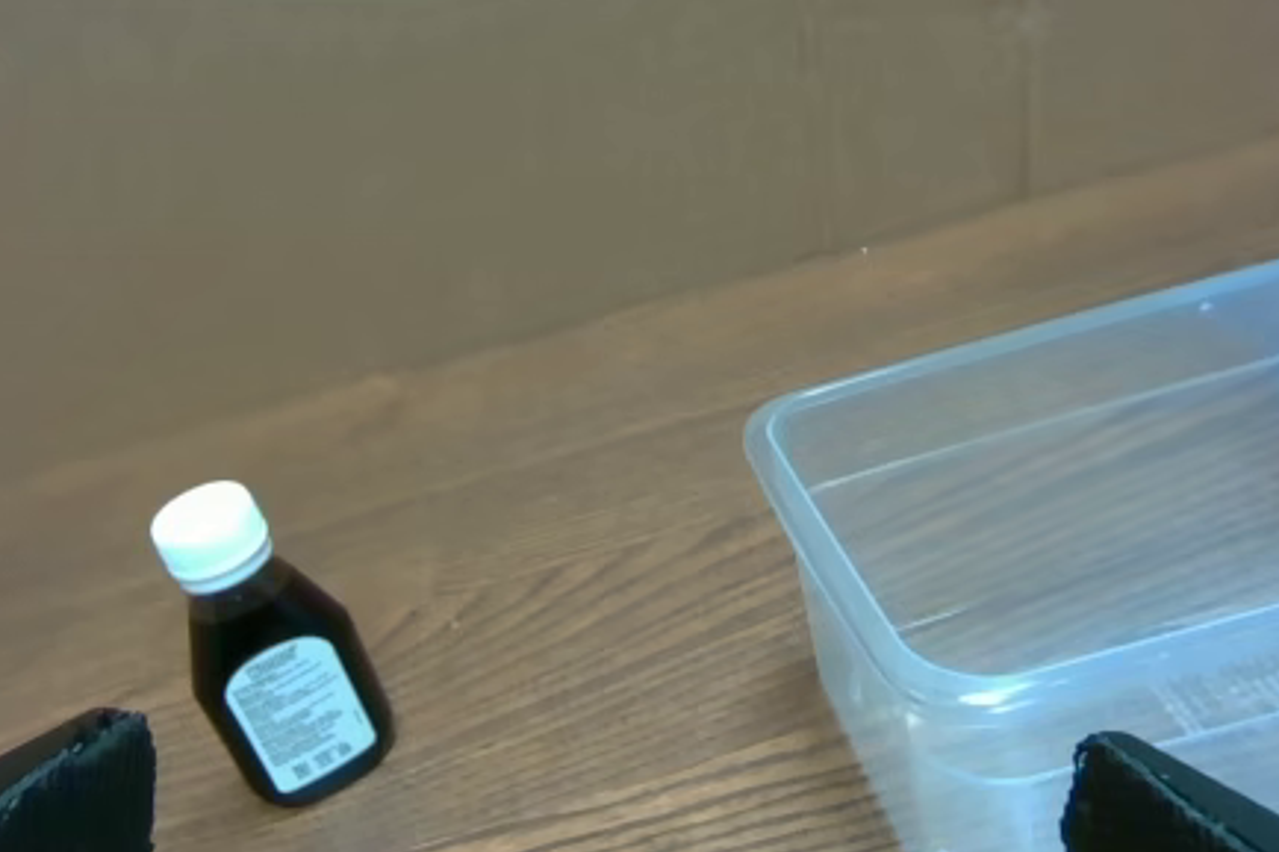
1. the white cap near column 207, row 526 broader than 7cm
nope
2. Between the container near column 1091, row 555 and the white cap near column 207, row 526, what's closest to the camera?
white cap
